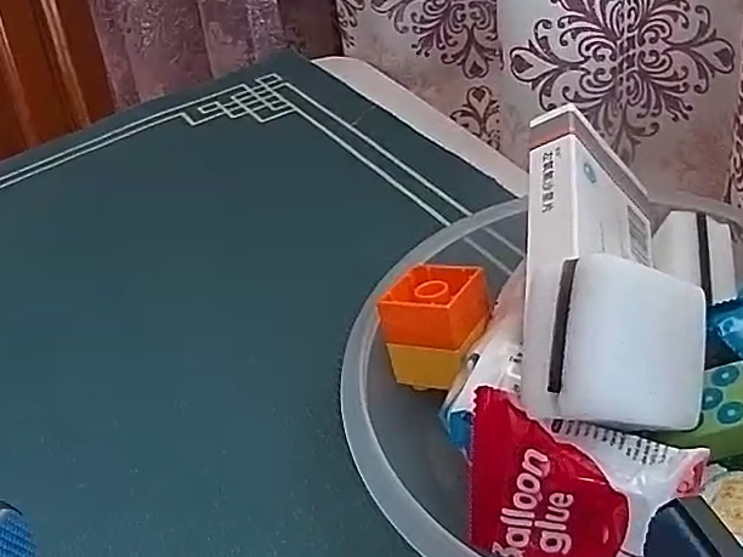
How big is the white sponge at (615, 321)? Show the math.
Physical size ≈ 4.5 cm
Edge pixels: (609, 425), (619, 258)
Size in pixels = √((619 - 609)² + (425 - 258)²) = 167 px
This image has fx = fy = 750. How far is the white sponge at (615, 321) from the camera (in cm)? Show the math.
Depth = focal length · physical size / size in pixels = 750 · 4.5 / 167 = 20.2 cm
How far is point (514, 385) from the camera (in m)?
0.231
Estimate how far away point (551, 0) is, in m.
0.355
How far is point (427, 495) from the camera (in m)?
0.243
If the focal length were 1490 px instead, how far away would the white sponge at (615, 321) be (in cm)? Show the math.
Depth = focal length · physical size / size in pixels = 1490 · 4.5 / 167 = 40.1 cm
